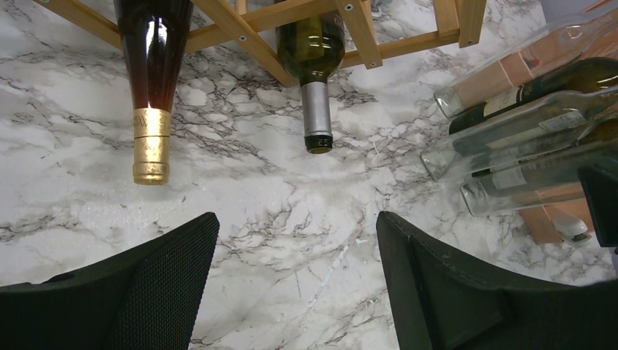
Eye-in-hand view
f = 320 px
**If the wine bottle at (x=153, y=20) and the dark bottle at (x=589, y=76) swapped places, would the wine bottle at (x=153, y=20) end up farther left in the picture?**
No.

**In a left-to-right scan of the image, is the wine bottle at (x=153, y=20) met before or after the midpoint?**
Before.

